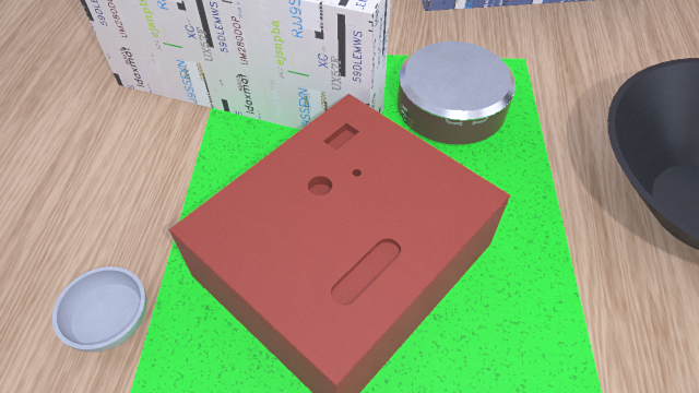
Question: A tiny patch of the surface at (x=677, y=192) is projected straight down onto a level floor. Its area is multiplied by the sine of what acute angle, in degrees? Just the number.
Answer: 90

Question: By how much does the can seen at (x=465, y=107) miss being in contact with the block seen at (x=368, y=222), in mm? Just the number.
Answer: 42

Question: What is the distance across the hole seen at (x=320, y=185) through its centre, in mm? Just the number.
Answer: 14

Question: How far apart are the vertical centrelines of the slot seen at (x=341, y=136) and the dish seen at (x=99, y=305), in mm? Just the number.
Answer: 167

